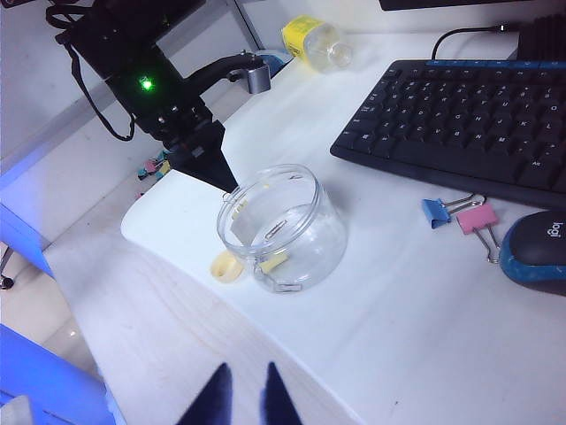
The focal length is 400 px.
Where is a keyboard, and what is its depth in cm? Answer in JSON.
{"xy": [470, 126], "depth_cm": 35.7}
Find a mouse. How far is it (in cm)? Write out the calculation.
Pixel: (533, 247)
Edge pixels: (532, 214), (532, 289)
Size in pixels = 289 - 214 = 75 px
True size ≈ 4.8 cm
Distance = focal length × true size / size in pixels = 400 × 4.8 / 75 = 25.6 cm
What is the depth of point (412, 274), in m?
0.315
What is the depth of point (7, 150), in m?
0.678
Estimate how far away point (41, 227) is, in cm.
74.4
